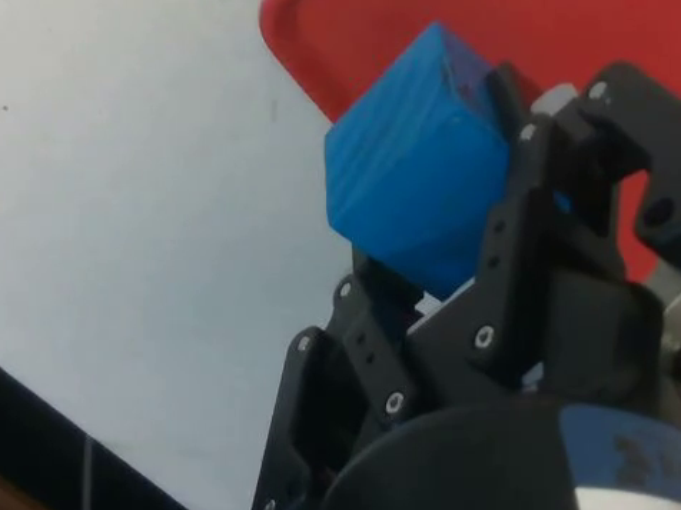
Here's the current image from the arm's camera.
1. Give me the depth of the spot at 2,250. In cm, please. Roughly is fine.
52
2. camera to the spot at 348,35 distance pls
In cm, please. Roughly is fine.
39
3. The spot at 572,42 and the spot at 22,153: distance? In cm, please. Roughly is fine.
28
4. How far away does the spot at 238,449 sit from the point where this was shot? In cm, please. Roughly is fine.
66
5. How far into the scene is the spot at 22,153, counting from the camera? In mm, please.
464
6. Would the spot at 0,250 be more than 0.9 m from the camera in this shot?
no
